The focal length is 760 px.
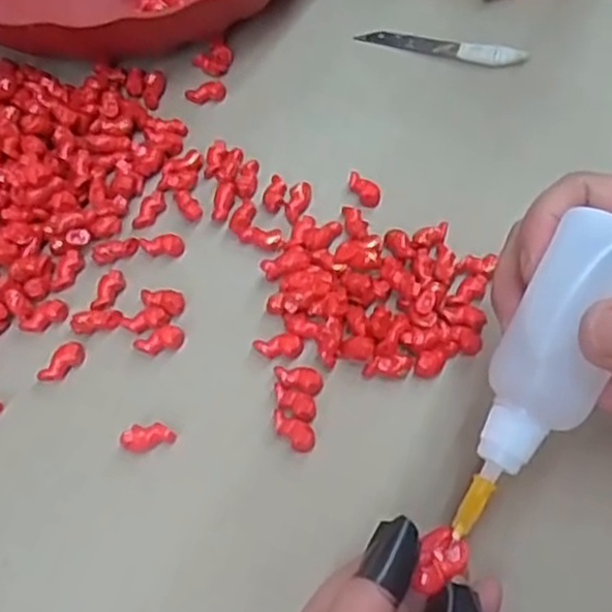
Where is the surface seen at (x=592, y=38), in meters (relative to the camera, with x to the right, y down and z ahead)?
(0.140, -0.130, 0.357)

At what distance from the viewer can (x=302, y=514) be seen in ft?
0.882

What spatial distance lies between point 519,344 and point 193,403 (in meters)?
0.125

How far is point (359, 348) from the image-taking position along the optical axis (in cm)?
28.2

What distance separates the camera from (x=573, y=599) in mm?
245

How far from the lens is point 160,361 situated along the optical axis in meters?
0.294

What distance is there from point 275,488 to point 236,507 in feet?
0.048

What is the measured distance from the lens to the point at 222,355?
29.3 cm

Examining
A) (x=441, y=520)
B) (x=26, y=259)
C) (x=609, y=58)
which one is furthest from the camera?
(x=609, y=58)

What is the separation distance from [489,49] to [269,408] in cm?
20.3

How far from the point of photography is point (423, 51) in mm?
363

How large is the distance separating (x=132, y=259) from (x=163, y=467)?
0.285 ft

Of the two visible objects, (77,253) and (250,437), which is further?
(77,253)

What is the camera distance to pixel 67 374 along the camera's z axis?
0.291 m

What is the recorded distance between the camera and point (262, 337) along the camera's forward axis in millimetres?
296

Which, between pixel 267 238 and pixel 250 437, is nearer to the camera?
pixel 250 437

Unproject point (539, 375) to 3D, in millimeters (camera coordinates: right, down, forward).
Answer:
(65, 19, 213)

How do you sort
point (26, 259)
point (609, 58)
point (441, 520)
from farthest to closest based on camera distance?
point (609, 58) → point (26, 259) → point (441, 520)

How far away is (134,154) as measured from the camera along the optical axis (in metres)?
0.333

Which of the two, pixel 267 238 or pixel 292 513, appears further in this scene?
pixel 267 238

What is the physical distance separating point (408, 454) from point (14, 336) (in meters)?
0.157

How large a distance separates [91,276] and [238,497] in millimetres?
110

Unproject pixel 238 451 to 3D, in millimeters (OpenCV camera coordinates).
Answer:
(-24, 51, 277)
